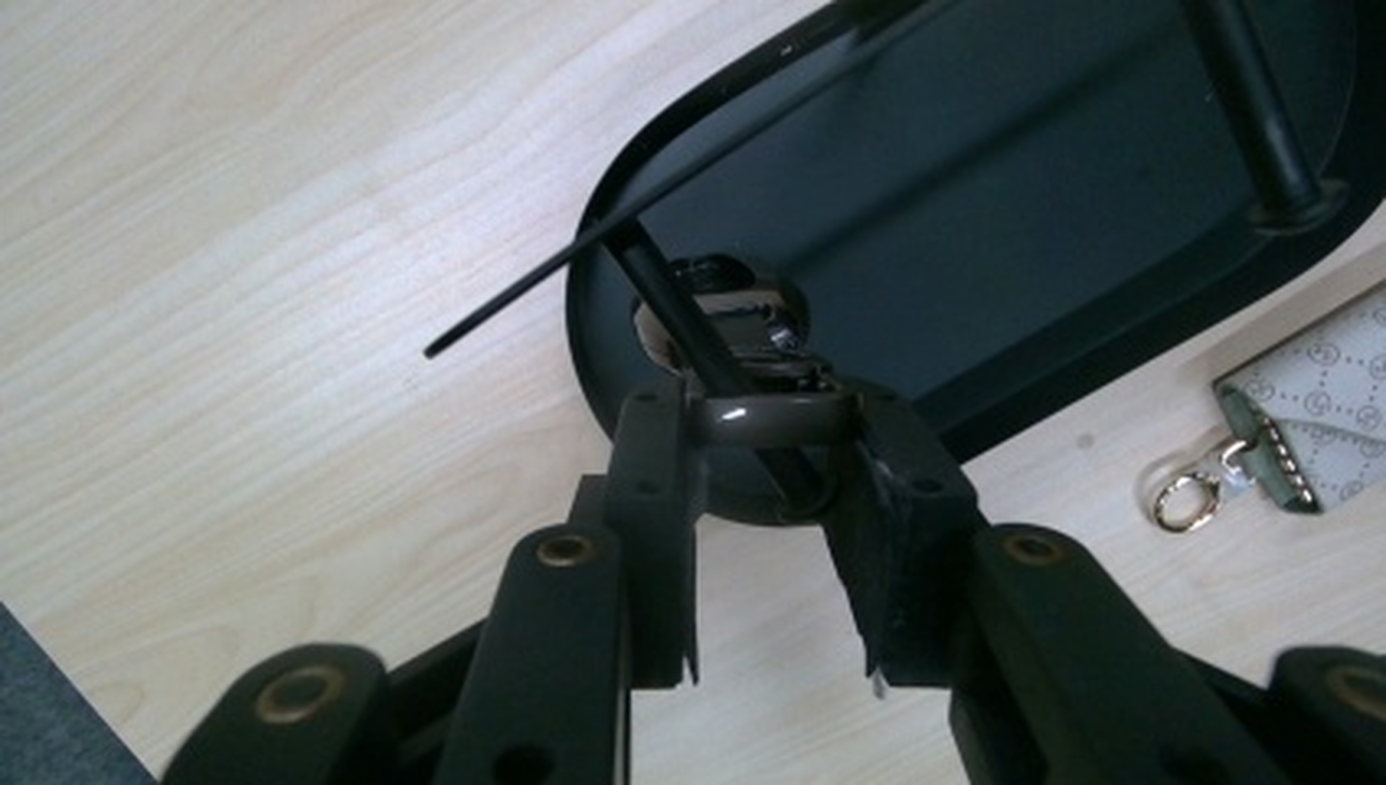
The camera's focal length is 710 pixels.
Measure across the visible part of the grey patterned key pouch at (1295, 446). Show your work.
Physical span ≈ 6.4 cm
Endpoints: (1248, 365), (1332, 509)
Span in pixels = √((1332 − 1248)² + (509 − 365)²) = 167 px
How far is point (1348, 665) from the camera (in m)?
0.06
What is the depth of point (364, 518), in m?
0.28
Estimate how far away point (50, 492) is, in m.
0.27
